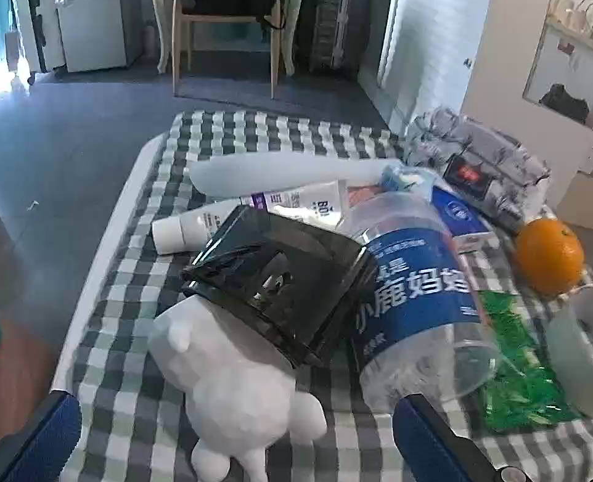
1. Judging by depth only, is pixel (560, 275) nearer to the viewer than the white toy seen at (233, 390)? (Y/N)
N
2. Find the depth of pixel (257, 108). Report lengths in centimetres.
~155 centimetres
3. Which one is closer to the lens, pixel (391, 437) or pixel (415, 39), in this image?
pixel (391, 437)
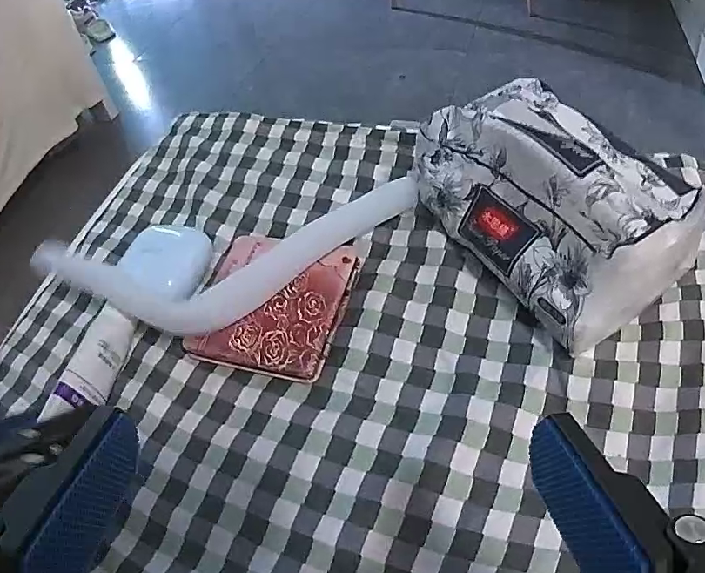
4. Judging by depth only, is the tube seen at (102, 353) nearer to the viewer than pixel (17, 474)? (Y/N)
N
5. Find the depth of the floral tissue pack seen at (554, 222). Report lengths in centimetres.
~20 centimetres
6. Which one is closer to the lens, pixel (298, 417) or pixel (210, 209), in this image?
pixel (298, 417)
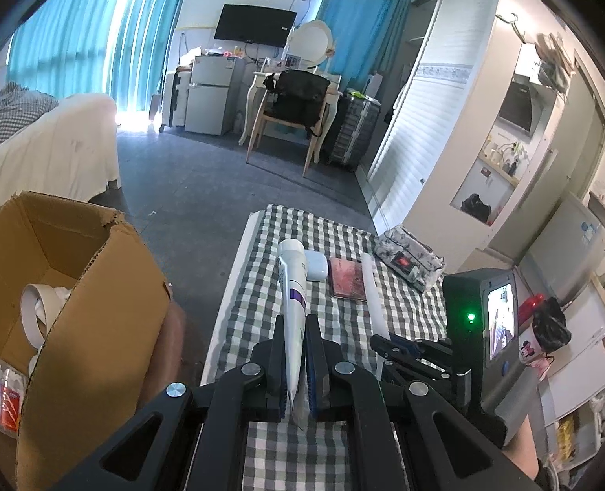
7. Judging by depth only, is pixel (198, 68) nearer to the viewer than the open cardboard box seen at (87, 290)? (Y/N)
N
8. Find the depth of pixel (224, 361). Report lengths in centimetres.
~20 centimetres
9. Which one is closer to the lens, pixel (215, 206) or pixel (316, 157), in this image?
pixel (215, 206)
